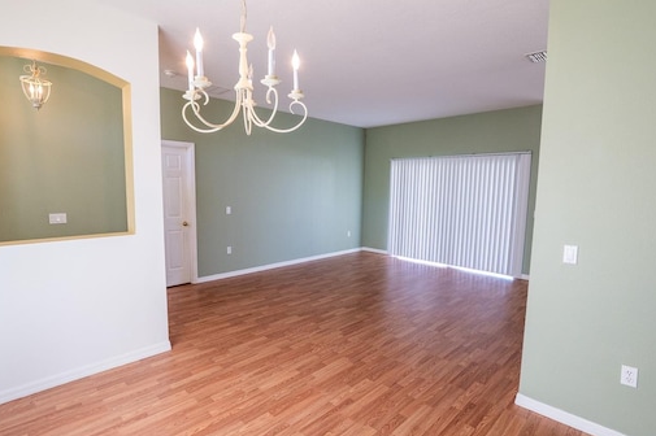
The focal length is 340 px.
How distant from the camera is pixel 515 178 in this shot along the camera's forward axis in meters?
5.68

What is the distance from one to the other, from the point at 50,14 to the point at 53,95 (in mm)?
1450

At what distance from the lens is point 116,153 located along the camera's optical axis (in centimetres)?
378

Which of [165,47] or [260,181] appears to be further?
[260,181]

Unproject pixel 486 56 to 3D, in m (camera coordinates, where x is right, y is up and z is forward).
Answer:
(1.50, 1.55, 3.40)

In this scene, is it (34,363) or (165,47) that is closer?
(34,363)

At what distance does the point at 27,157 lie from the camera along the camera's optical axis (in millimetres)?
3190

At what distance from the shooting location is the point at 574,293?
2151mm

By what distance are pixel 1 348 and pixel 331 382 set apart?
2248 mm

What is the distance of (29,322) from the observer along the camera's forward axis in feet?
7.27

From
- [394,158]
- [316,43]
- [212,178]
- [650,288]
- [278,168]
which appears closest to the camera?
[650,288]

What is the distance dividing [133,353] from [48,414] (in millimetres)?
706

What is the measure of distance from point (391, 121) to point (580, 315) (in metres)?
5.37

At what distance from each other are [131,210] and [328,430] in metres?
2.18

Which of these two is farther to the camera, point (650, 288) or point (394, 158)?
point (394, 158)

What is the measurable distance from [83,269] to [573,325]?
3.34 m

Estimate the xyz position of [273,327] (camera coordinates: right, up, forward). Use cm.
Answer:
(-58, -115, 352)

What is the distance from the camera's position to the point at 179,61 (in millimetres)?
3521

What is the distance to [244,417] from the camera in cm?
213

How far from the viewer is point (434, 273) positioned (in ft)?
19.8

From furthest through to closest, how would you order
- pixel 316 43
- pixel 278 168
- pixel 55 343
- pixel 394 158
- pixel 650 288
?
1. pixel 394 158
2. pixel 278 168
3. pixel 316 43
4. pixel 55 343
5. pixel 650 288

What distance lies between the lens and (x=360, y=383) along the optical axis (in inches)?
101

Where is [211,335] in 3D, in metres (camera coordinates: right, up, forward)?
(-1.16, -1.16, 3.28)
